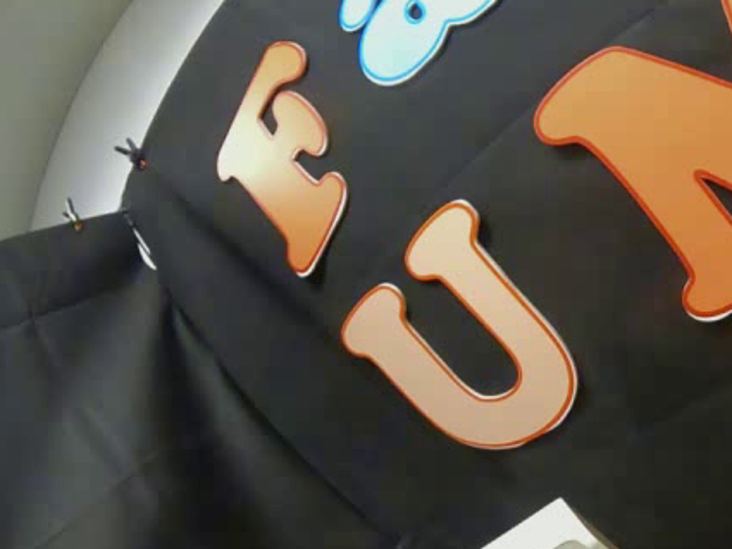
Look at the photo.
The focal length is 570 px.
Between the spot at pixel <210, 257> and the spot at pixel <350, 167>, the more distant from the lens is the spot at pixel <210, 257>.
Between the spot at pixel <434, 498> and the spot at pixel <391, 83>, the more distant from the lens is the spot at pixel <434, 498>.
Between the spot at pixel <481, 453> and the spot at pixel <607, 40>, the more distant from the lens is the spot at pixel <481, 453>.
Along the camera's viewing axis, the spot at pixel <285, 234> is 79 cm out.
